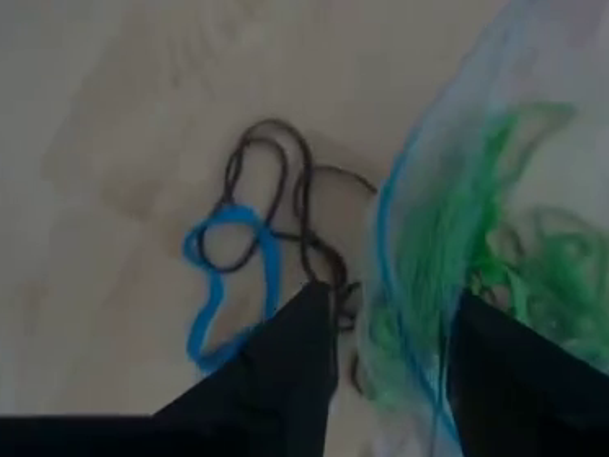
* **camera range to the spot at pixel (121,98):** 21 cm
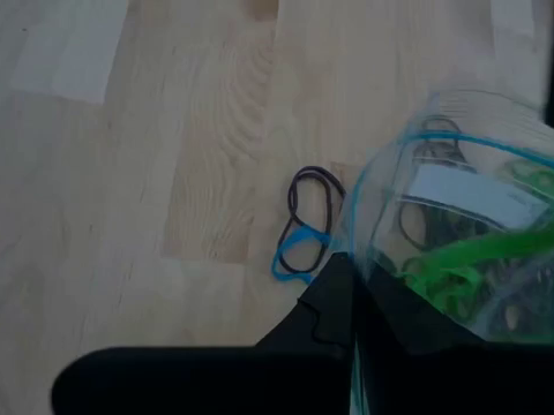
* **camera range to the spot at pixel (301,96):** 23 cm
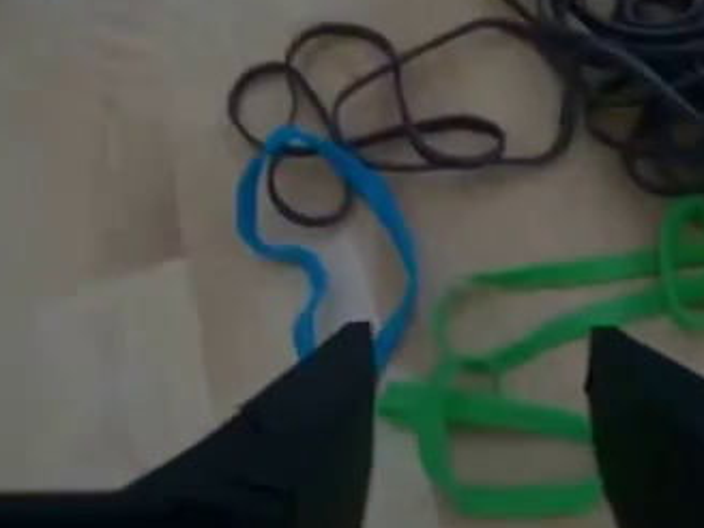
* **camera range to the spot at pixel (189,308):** 18 cm
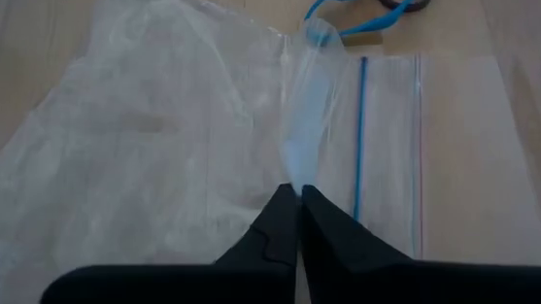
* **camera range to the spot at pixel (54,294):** 4 cm
